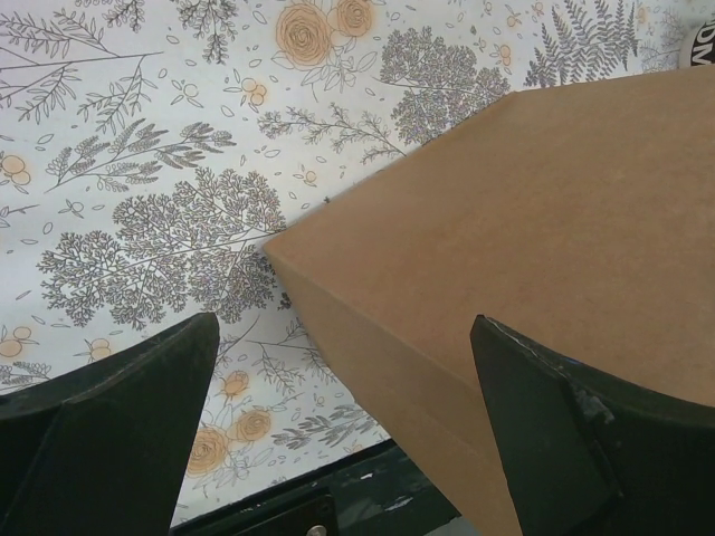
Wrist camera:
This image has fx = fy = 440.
How far back from the lens is the spot at pixel 612,219? Use cm. Tell me briefly. Answer: I'd say 18.6 centimetres.
how far is the spot at pixel 520,376 from the spot at pixel 58,120 in real life
Use cm. Tell me briefly. Answer: About 27.0 centimetres apart.
Compute the depth of the spot at pixel 611,179 in camera coordinates. Use cm. Tell me briefly. Answer: The spot at pixel 611,179 sits about 20.9 centimetres away.
What's the depth to the spot at pixel 520,376? Use cm. Tell me briefly. Answer: 10.8 centimetres or so.
Find out if the spot at pixel 72,21 is farther than 20 centimetres from the camera
Return a boolean. Answer: True
How far is the spot at pixel 696,201 from where the picture was taken? Use cm. Tell me briefly. Answer: Looks like 17.6 centimetres.
Quick one: the spot at pixel 58,120 nearer the lens than the spot at pixel 114,495? Return a boolean. Answer: False
